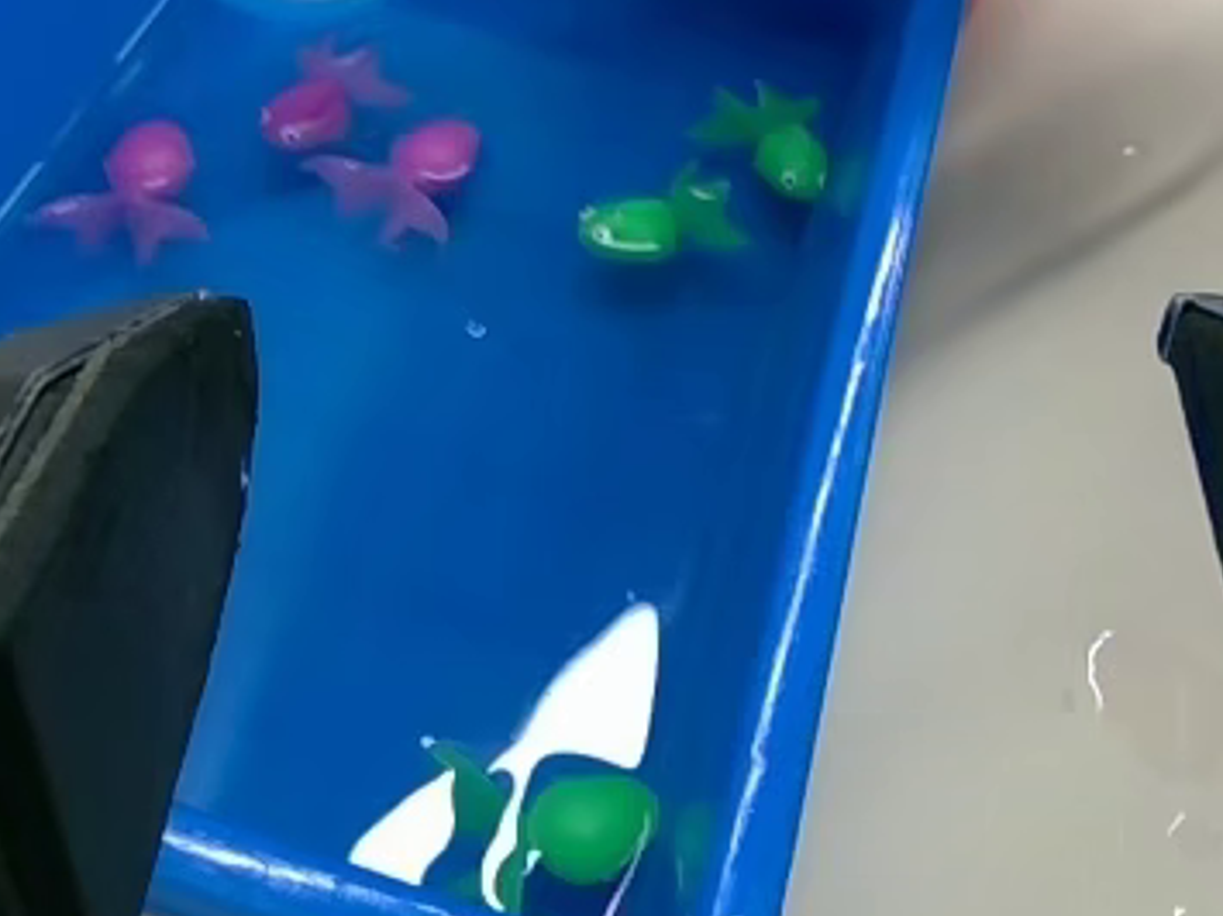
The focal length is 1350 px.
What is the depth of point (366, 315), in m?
0.278
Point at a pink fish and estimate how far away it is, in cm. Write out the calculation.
Location: (149, 167)
Edge pixels: (92, 249), (196, 158)
Apparent size = sqrt((196 - 92)^2 + (249 - 158)^2) = 138 px
Actual size: about 2.9 cm
Distance from the camera = focal length * actual size / apparent size = 1350 * 2.9 / 138 = 28.4 cm
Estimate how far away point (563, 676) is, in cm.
24.0
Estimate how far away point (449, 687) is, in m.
0.236
